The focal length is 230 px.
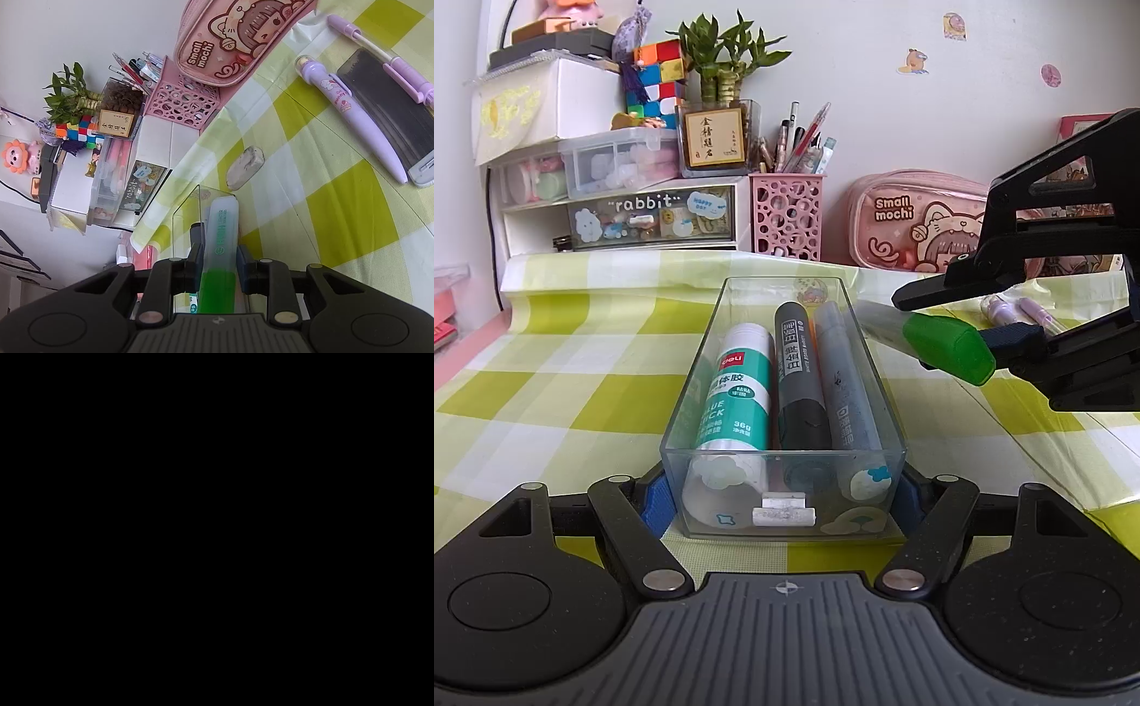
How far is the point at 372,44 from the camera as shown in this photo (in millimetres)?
116

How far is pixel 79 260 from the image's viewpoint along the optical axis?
1158 millimetres

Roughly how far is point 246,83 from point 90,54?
0.260 metres

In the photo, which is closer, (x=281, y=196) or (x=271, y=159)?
(x=281, y=196)

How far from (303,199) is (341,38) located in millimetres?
143

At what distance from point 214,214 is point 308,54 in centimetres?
16.8

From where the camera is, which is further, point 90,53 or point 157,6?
point 90,53

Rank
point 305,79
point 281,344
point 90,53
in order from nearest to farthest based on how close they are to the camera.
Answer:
point 281,344
point 305,79
point 90,53

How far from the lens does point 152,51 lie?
31.5 cm

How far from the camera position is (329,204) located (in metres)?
0.138

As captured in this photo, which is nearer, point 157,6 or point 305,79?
point 305,79

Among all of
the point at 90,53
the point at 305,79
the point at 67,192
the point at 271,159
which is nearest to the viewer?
the point at 305,79

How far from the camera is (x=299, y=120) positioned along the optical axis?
18.2cm

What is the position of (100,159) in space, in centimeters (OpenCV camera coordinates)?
(-18.8, -3.1, 33.8)

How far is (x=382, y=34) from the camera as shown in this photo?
11.3 cm

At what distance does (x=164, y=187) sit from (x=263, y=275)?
254 millimetres

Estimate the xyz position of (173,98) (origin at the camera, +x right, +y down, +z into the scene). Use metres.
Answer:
(-0.063, -0.114, 0.320)

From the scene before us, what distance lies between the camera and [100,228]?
768 mm

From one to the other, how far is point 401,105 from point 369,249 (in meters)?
0.086

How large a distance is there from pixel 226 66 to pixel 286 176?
16.4 cm

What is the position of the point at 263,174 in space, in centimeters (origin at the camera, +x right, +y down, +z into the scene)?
(4.2, -0.2, 20.9)

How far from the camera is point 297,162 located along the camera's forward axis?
0.173 meters

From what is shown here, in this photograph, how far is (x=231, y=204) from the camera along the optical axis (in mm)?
174
